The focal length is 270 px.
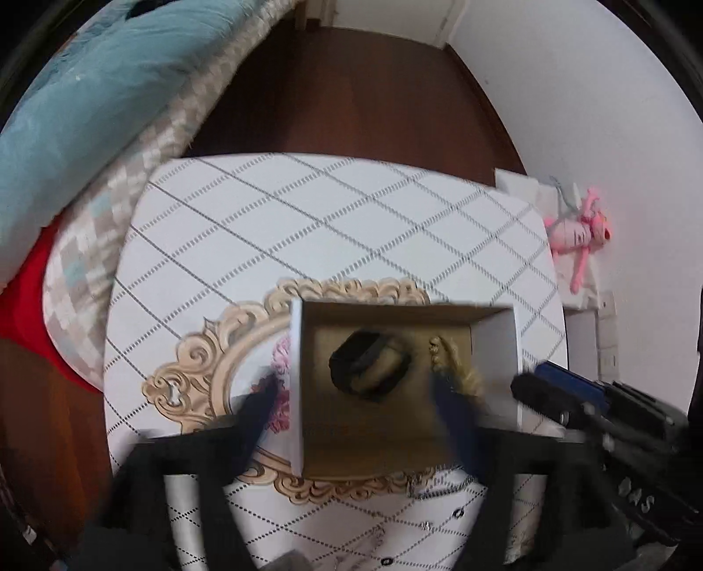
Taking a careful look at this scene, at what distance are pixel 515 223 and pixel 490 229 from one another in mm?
57

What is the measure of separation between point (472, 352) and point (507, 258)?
13.3 cm

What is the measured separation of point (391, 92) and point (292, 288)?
124.0 centimetres

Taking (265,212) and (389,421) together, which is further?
(265,212)

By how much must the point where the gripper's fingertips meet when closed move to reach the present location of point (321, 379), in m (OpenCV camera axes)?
(-0.028, 0.035, 0.093)

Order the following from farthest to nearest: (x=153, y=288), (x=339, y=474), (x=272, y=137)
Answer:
(x=272, y=137), (x=153, y=288), (x=339, y=474)

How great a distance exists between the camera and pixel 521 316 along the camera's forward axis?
27.9 centimetres

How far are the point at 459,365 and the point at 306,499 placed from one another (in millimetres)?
197

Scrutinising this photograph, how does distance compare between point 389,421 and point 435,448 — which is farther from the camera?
point 389,421

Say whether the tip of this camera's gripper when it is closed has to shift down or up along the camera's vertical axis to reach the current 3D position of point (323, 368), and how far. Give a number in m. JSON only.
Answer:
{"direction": "down", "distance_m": 0.026}

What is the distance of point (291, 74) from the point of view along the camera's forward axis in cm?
93.0

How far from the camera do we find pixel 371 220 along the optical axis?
0.897ft

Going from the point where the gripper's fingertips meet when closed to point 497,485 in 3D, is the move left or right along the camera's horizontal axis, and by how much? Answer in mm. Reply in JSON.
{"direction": "right", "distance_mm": 39}

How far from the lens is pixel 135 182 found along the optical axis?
23.8 centimetres

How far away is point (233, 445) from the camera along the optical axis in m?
0.073

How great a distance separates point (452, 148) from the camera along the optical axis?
37.60 inches

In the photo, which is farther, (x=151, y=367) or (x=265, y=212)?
(x=265, y=212)

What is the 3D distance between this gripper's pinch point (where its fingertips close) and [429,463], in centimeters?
9.8

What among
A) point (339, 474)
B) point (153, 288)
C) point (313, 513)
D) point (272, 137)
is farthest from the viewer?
point (272, 137)

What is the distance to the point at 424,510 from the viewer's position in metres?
0.206

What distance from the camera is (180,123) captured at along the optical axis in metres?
0.285

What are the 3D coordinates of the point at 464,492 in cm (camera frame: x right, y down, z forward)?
(11.9, 20.9, 21.6)

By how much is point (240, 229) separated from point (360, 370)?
0.586 feet

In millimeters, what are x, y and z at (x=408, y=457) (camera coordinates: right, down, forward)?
(41, 119, 174)

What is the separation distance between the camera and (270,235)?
25.1 centimetres

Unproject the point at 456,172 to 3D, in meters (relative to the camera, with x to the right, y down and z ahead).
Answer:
(0.401, -0.491, 0.922)

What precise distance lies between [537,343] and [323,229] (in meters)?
0.286
